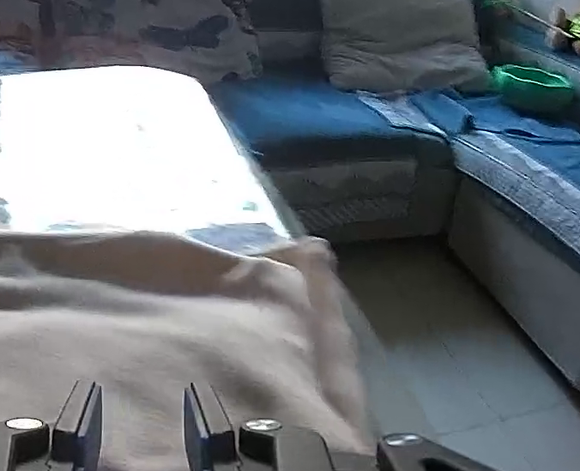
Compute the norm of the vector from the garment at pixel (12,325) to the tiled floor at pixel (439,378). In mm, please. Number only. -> 1219
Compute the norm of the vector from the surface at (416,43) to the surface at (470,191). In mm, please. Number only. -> 700
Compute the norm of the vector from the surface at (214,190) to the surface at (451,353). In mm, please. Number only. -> 1134
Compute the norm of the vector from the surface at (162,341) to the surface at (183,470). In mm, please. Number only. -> 61
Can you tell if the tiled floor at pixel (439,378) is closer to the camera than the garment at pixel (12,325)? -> No.
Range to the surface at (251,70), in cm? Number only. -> 193.9
